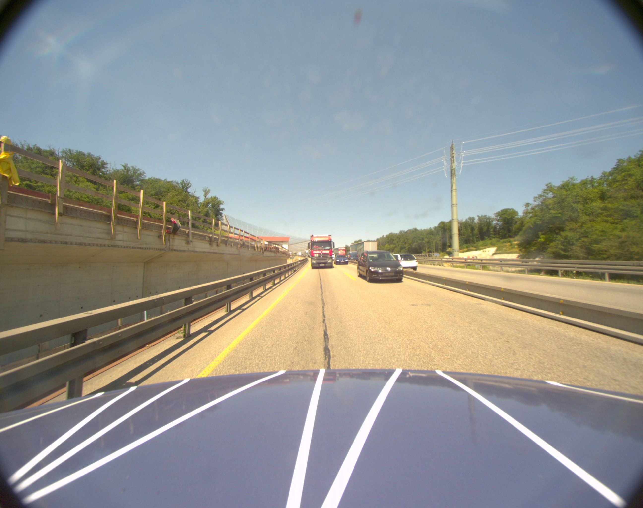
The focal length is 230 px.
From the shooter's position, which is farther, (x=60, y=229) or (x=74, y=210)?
(x=74, y=210)

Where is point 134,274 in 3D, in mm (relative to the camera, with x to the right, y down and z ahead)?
(-8381, 801, 10054)

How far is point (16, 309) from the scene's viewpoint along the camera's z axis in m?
6.15

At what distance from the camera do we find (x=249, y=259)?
25.6 metres

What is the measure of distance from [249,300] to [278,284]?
4.93 meters

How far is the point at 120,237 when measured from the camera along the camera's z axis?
819 cm

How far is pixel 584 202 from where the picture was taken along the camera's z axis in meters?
45.9

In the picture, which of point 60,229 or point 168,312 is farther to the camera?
point 60,229

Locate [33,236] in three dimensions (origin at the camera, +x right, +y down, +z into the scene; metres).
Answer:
(-7.32, -0.51, 5.72)

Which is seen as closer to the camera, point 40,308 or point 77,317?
point 40,308

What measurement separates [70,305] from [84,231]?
2.68m

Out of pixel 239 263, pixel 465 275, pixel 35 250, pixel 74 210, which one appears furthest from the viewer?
pixel 239 263

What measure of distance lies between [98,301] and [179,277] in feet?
16.1

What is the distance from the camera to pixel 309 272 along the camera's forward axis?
21166 millimetres

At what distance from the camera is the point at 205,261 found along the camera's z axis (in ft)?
52.1

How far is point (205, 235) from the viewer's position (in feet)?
47.3

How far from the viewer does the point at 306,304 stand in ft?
25.2

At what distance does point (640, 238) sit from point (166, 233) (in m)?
54.7

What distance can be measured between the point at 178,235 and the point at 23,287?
5684 mm

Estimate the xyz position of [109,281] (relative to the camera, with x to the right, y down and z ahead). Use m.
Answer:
(-8.36, 0.99, 8.87)

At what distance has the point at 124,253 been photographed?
8.40m

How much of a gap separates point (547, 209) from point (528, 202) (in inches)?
271

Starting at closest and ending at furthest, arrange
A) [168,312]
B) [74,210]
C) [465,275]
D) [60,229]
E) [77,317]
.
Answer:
[168,312] < [60,229] < [74,210] < [77,317] < [465,275]
